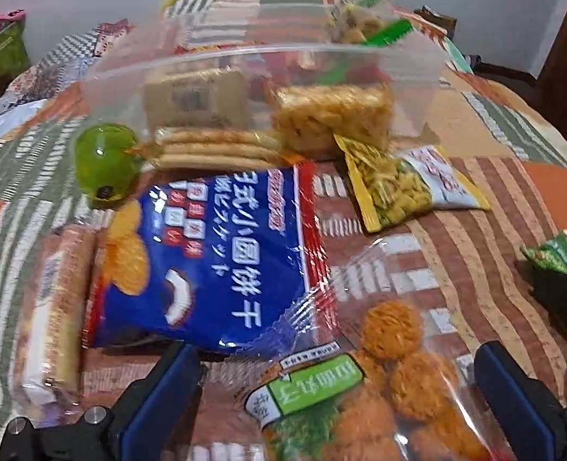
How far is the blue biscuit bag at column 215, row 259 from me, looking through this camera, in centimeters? About 12.9 cm from the camera.
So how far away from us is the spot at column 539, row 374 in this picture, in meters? Close to 0.100 m.
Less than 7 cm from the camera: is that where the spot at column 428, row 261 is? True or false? False
